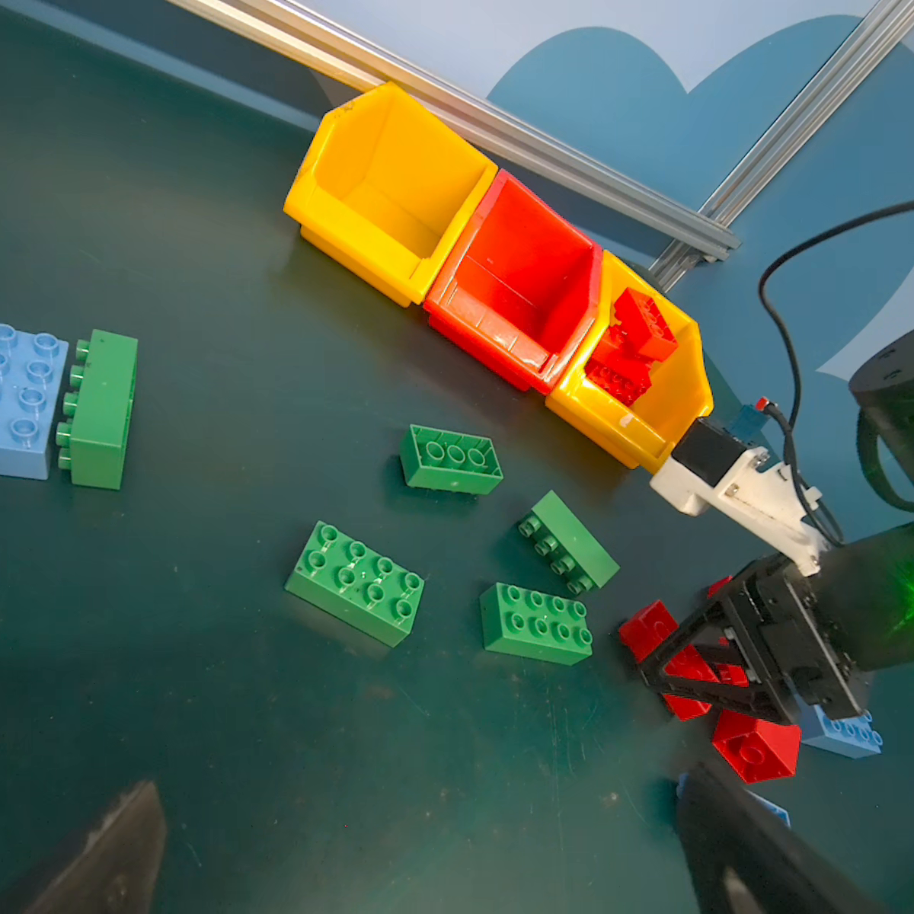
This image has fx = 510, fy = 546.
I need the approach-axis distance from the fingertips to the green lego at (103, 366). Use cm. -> 17.1
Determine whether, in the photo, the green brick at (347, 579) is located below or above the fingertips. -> above
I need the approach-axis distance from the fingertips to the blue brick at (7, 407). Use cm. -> 14.9
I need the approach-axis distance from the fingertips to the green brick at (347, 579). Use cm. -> 14.5
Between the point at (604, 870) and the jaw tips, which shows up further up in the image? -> the jaw tips
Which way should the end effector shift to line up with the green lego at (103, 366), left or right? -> left
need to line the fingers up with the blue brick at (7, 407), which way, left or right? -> left
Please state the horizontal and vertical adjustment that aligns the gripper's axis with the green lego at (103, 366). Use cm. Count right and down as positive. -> -13.4, -3.5
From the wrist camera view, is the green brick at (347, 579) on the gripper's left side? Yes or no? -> yes
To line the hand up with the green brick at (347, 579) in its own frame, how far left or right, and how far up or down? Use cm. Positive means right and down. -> -2.8, 5.5
